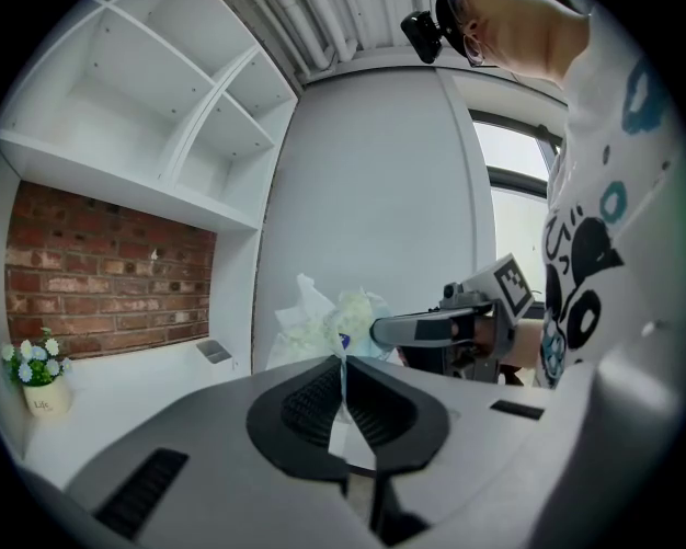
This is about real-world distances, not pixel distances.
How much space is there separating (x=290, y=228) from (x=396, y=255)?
0.552 m

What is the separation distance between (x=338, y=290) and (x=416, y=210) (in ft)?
1.638

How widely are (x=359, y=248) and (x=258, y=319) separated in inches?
27.10

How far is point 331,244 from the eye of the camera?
766 millimetres

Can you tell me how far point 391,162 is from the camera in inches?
27.81

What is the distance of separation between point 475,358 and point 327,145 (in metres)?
1.111

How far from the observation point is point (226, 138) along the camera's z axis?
413 millimetres

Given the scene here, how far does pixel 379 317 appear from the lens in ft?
0.552

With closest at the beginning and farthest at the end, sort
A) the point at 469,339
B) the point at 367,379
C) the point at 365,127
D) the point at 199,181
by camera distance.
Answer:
the point at 367,379 < the point at 469,339 < the point at 199,181 < the point at 365,127

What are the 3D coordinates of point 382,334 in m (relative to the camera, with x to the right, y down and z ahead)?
(0.039, 0.058, 0.152)

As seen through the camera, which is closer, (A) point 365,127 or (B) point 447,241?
(B) point 447,241

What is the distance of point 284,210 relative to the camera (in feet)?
2.832

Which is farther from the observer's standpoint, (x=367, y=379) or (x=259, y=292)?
(x=259, y=292)

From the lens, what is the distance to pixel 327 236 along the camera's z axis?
0.776 metres

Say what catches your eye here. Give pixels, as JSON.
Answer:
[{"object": "pack", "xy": [326, 320]}]

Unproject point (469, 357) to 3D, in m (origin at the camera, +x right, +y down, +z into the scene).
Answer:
(0.141, 0.093, 0.147)

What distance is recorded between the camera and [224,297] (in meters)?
0.523

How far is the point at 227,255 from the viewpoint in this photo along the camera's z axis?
529 millimetres
